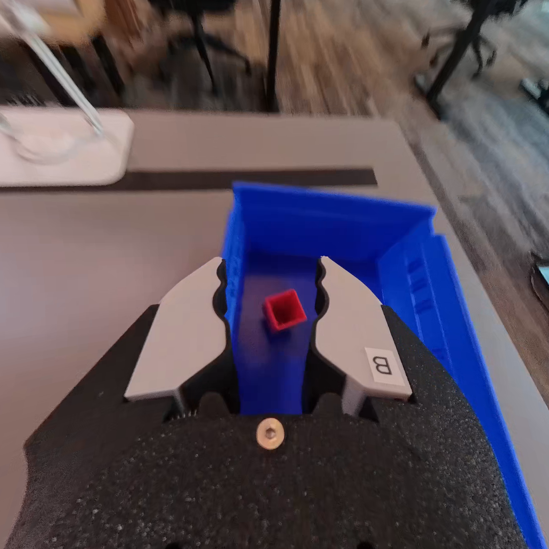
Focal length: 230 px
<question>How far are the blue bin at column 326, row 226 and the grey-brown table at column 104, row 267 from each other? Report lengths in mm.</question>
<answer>Around 281 mm, point to point.</answer>
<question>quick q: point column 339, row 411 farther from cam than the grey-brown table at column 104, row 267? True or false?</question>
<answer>false</answer>
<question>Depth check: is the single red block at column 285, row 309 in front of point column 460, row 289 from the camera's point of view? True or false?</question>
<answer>false</answer>
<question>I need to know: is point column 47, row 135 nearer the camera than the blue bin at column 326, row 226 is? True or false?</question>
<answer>false</answer>
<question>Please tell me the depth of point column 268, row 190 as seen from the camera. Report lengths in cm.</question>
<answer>The depth is 23.2 cm.</answer>
